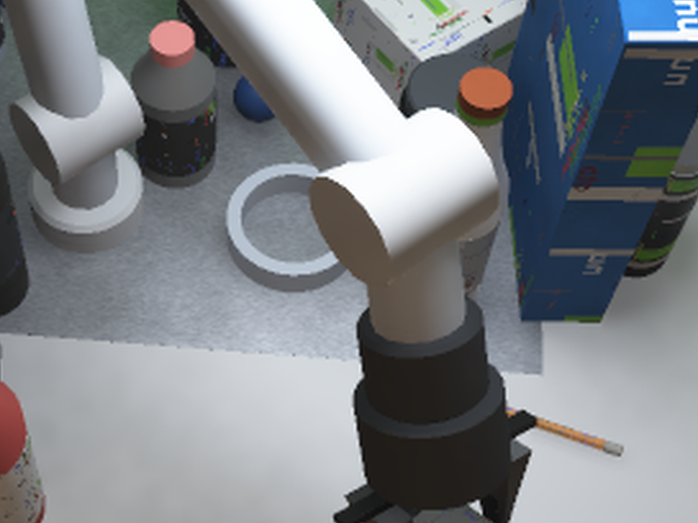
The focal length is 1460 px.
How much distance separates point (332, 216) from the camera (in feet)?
2.356

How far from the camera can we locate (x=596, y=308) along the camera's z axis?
3.382ft

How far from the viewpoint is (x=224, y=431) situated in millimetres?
979

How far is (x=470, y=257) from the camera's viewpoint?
0.958 metres

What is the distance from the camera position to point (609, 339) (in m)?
1.042

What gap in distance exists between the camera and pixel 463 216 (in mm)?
711

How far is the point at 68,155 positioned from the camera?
944mm

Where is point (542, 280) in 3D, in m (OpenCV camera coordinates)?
(0.129, 0.013, 0.996)

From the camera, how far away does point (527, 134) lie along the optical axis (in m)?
1.034

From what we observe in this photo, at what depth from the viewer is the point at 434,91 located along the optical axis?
0.998 m
